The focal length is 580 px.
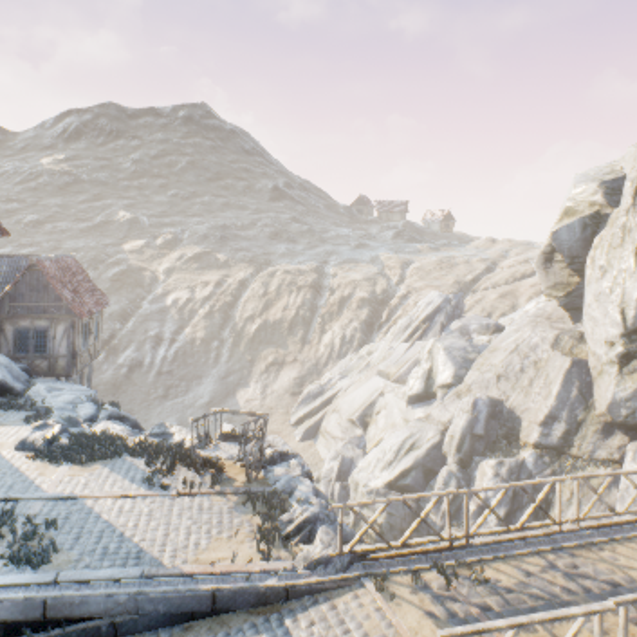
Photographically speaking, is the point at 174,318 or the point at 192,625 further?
the point at 174,318

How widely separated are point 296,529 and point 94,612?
4.61 metres

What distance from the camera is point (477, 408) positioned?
34.6 m

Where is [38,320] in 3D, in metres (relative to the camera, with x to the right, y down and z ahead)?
(-14.29, -0.04, 29.15)

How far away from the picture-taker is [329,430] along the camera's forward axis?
4605cm

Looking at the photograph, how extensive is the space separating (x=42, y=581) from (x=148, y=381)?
142 ft

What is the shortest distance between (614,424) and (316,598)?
71.8 feet

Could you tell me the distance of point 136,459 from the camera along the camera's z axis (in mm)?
18892

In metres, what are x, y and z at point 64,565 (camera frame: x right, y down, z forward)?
(-5.34, 5.01, 12.82)

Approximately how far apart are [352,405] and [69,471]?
30.2m

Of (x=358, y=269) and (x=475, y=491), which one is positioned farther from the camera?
(x=358, y=269)

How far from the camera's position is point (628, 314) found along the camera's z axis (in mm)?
27150

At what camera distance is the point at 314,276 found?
234ft

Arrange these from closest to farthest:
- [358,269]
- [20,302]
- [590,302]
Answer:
[20,302], [590,302], [358,269]

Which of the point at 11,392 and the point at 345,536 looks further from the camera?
the point at 11,392

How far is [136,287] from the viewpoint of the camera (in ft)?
225

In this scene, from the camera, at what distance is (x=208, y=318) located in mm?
62945

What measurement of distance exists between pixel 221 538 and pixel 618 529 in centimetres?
936

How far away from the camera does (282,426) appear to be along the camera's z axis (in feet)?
160

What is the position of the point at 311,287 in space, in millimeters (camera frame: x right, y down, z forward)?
(-978, -4010, 68519)

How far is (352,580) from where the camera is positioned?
42.0ft

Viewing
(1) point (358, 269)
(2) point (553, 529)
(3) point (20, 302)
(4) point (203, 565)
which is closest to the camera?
(4) point (203, 565)

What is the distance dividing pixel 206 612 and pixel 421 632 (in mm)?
4110
